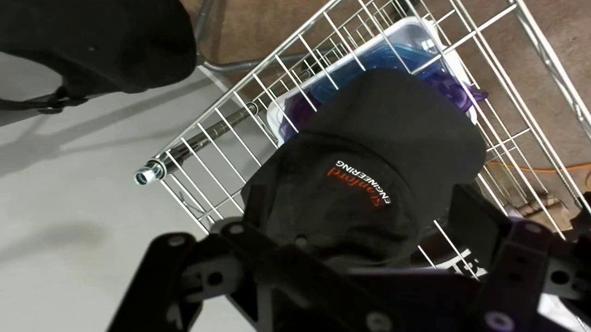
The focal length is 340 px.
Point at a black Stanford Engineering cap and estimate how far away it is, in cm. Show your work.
Location: (358, 179)
Edge pixels: (306, 127), (429, 223)
Apparent size = √((429 − 306)² + (223 − 127)²) = 156 px
Real size ≈ 15.2 cm
Distance = focal length × real size / apparent size = 340 × 15.2 / 156 = 33.1 cm
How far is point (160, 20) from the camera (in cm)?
31.3
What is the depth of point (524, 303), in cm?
7.4
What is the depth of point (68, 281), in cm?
57.5
